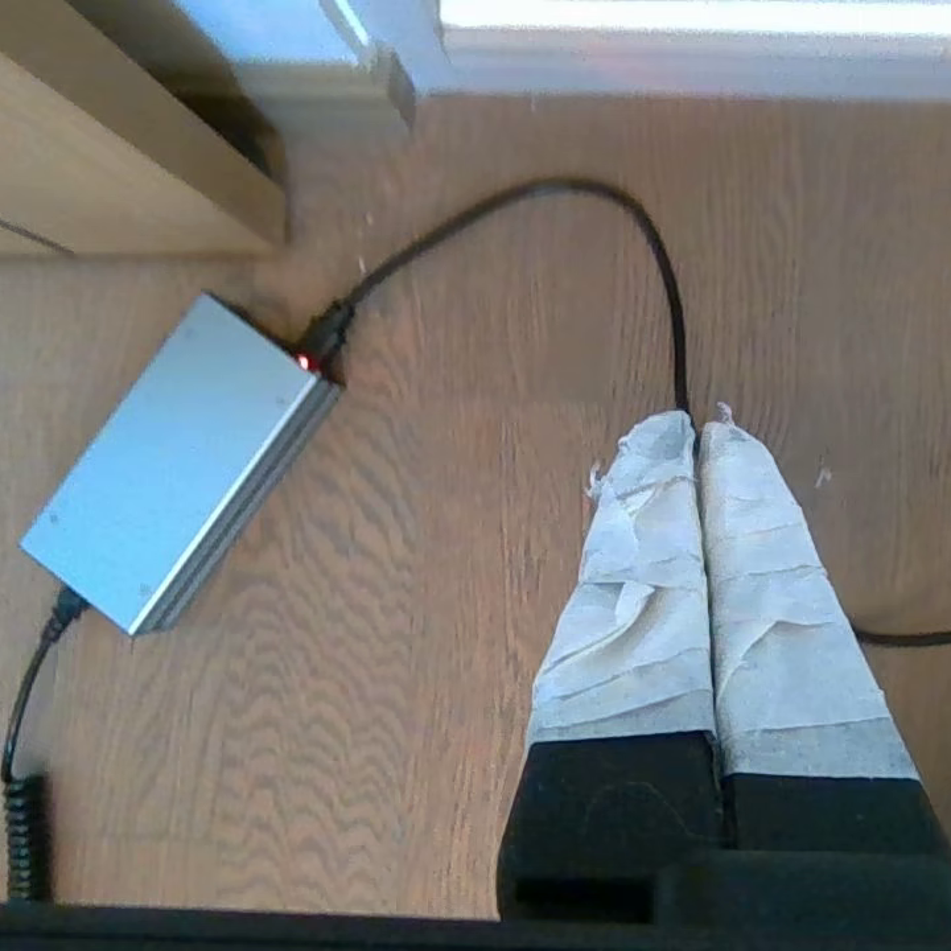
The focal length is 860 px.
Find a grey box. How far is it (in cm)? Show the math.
Location: (223, 407)
Endpoints: (86, 597), (271, 342)
Size in pixels = sqrt((271 - 86)^2 + (597 - 342)^2) = 315 px
Actual size: about 21.4 cm
Depth = focal length * actual size / size in pixels = 860 * 21.4 / 315 = 58.4 cm
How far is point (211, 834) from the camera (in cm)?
62.2
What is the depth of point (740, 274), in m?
0.61
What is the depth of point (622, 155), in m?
0.62
